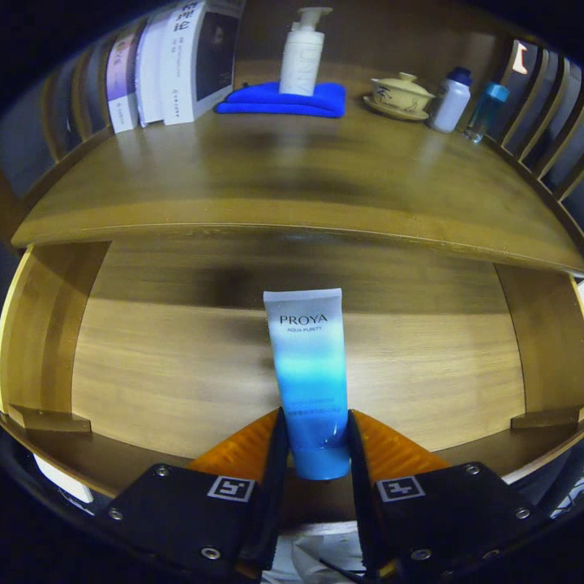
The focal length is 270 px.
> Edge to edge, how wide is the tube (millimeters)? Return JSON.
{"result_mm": 32}
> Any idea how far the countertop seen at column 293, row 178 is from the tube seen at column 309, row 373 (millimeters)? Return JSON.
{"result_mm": 130}
